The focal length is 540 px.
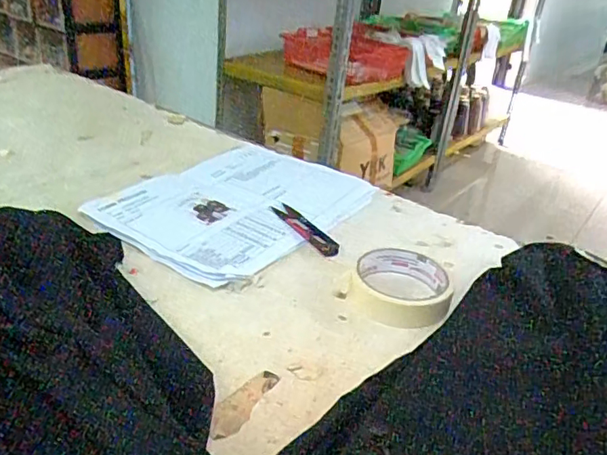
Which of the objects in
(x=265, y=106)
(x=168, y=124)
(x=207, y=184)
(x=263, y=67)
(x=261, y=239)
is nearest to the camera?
(x=261, y=239)

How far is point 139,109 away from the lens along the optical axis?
88.4cm

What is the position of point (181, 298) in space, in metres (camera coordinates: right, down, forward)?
(-0.102, 0.060, 0.450)

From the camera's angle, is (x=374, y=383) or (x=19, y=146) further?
(x=19, y=146)

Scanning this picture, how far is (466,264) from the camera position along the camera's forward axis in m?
0.539

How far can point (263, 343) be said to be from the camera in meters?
0.415

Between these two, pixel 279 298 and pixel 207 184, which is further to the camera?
pixel 207 184

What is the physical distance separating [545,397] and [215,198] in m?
0.386

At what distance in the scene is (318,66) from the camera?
1.857 meters

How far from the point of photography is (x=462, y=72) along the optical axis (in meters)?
2.404

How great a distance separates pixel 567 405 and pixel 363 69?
148.1 cm

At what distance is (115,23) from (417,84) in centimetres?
115.6

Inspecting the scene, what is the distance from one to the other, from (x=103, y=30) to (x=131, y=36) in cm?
11.9

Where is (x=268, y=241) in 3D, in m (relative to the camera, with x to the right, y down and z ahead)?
(-0.035, 0.014, 0.543)

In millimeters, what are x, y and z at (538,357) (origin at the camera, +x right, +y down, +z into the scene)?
(173, 96, 396)

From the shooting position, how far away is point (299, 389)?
377 millimetres

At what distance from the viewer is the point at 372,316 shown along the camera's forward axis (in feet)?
1.475

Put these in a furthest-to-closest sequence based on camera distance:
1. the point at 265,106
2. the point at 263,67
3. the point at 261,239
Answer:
1. the point at 265,106
2. the point at 263,67
3. the point at 261,239

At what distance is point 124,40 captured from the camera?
207.1 cm

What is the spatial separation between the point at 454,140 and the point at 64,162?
90.39 inches

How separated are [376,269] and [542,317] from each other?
15.1 cm

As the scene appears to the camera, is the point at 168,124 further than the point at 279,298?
Yes

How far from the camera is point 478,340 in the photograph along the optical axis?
0.410 metres
